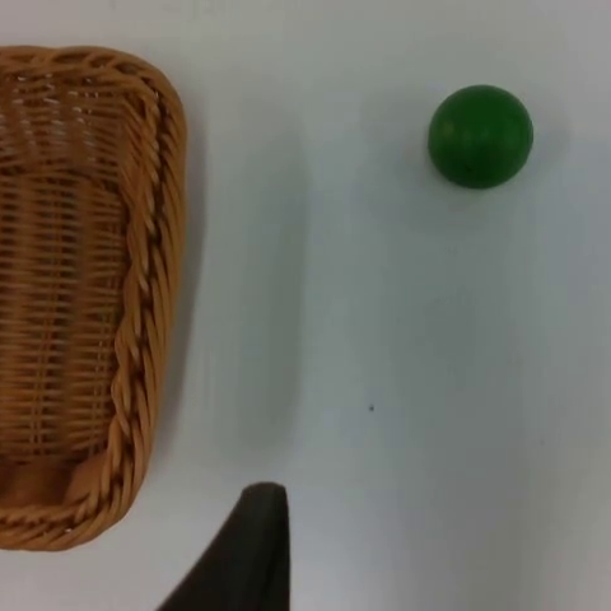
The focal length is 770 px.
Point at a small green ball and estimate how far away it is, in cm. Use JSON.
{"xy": [480, 135], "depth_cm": 32.8}
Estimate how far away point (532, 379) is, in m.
0.339
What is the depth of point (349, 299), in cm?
35.0
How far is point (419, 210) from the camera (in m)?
0.358
